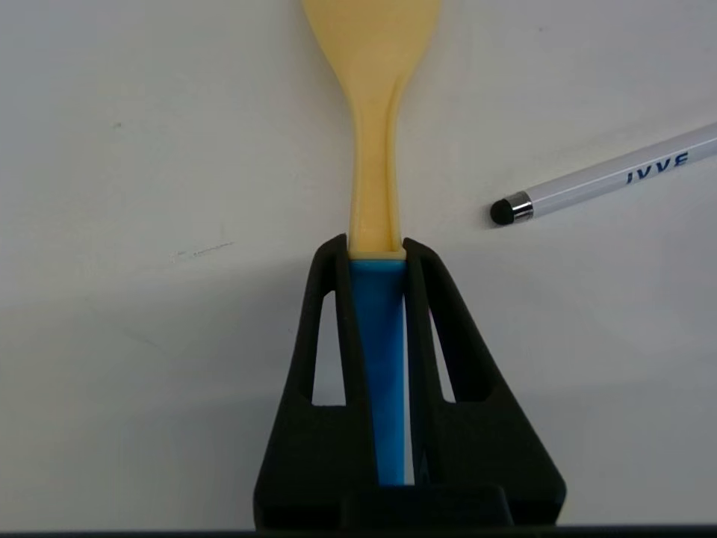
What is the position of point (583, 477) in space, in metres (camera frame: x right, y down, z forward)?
(0.072, 0.067, 0.155)

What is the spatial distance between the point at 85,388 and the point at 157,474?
34 mm

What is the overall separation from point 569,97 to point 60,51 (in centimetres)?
15.5

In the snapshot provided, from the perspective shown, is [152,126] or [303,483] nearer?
[303,483]

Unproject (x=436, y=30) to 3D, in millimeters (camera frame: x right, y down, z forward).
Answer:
(24, -73, 149)

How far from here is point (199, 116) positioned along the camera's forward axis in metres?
0.142

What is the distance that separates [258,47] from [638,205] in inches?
5.05

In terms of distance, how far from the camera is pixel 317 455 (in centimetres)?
7.2

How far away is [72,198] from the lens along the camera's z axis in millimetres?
139

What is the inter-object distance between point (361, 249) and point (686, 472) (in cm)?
13.4

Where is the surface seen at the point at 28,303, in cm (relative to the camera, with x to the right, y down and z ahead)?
(-9.8, 1.0, 13.8)

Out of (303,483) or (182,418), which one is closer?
(303,483)

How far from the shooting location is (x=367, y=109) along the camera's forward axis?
0.127 meters

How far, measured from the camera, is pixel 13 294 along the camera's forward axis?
0.138 m

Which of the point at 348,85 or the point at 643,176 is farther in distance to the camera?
the point at 643,176

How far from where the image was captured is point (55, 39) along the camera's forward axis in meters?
0.138

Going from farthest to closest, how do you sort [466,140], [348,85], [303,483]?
[466,140] > [348,85] > [303,483]

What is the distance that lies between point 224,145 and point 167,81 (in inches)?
0.99

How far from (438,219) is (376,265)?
0.043m

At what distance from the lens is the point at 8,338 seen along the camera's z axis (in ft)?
0.452

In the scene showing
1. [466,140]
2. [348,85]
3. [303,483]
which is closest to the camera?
[303,483]

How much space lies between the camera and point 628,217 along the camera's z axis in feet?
0.511

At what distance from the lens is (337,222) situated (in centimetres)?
14.7
